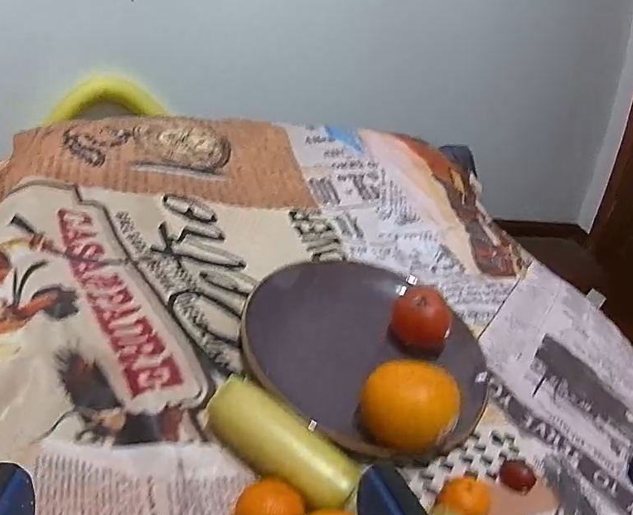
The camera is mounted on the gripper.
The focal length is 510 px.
Point <364, 60> appears at a camera distance of 1.5 m.
Point <317, 16> has a depth from the camera of 1.4 m.
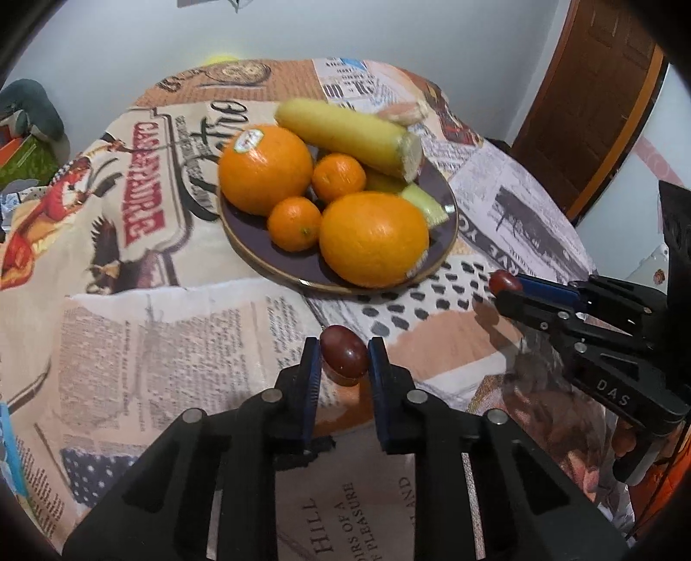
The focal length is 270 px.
Point <476, 67> appears at a camera distance of 1.1 m.
Point <179, 112> has a depth from the camera of 0.3 m.
